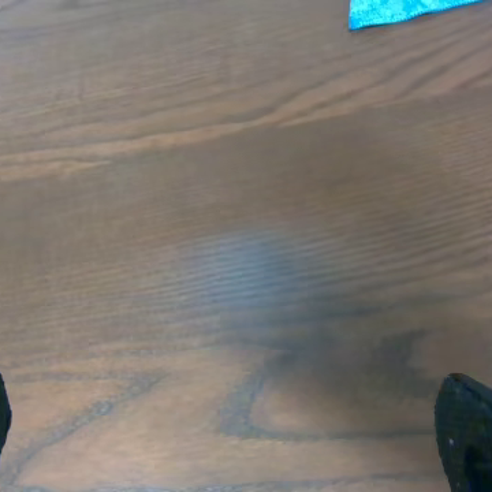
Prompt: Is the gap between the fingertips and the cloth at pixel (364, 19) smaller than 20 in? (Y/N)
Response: Y

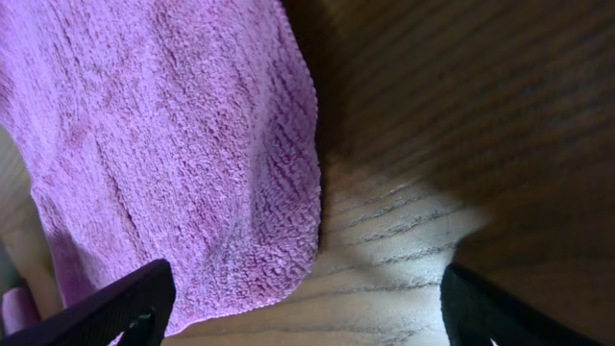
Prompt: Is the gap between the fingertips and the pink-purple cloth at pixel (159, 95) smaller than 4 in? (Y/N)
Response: N

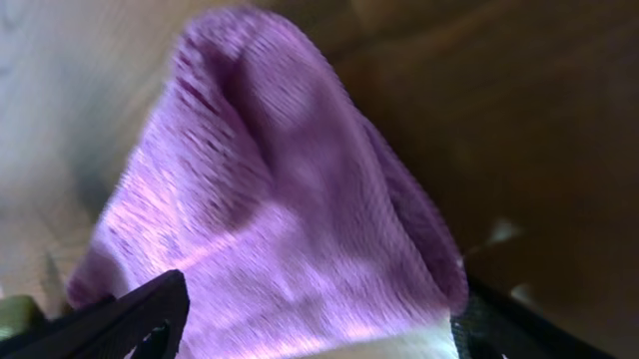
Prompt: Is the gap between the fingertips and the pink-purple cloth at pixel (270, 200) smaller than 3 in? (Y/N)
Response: Y

